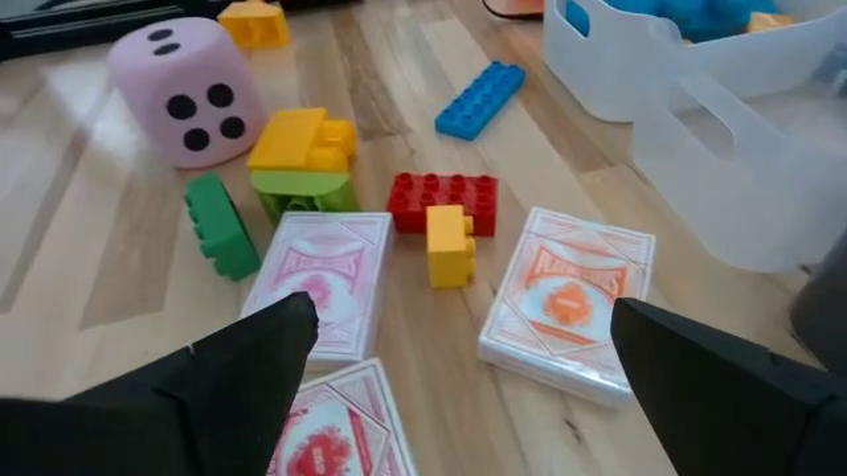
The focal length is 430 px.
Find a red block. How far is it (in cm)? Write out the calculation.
Pixel: (418, 191)
Endpoints: (388, 202), (495, 206)
Span in the image = sqrt((495 - 388)^2 + (206 - 202)^2) = 107 px
Physical span ≈ 6.2 cm
Distance = focal length * physical span / span in the image = 430 * 6.2 / 107 = 24.9 cm
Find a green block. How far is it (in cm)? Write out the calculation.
Pixel: (228, 246)
Endpoints: (199, 237), (240, 218)
Span in the image = sqrt((240 - 199)^2 + (237 - 218)^2) = 45 px
Physical span ≈ 2.3 cm
Distance = focal length * physical span / span in the image = 430 * 2.3 / 45 = 22.0 cm
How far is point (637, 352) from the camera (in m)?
0.096
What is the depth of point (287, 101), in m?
0.375
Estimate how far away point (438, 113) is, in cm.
34.5
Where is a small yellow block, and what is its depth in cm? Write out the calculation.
Pixel: (451, 246)
Endpoints: (449, 205), (452, 285)
Span in the image = sqrt((452 - 449)^2 + (285 - 205)^2) = 80 px
Physical span ≈ 4.3 cm
Distance = focal length * physical span / span in the image = 430 * 4.3 / 80 = 23.1 cm
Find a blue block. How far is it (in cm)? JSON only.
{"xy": [463, 119], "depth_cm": 31.4}
